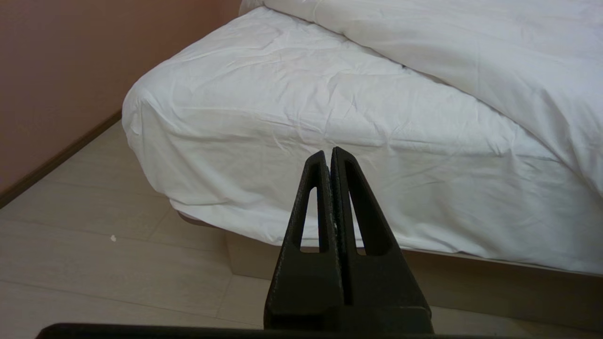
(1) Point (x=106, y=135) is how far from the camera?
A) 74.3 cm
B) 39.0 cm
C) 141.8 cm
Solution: C
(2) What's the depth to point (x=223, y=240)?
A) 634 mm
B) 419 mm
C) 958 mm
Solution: C
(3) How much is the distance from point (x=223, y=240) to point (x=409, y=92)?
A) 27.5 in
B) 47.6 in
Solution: A
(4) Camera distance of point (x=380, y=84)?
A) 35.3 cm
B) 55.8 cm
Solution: B
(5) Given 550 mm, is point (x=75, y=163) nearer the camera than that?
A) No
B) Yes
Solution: A
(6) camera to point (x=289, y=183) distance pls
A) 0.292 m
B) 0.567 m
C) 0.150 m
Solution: B
